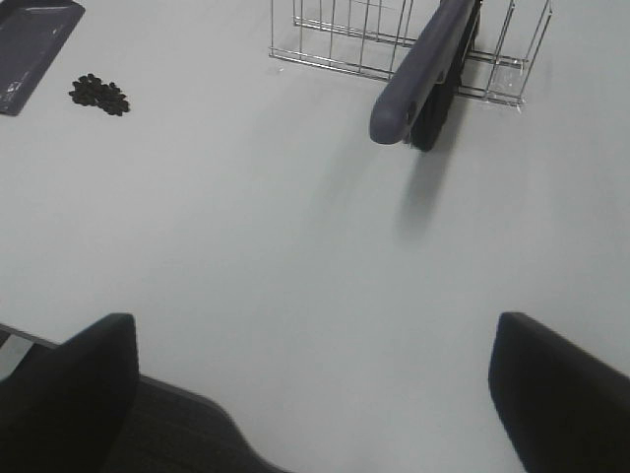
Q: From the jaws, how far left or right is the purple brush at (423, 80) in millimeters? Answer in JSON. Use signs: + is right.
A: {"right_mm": 84}
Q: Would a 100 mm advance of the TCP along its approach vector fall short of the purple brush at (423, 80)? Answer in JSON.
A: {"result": true}
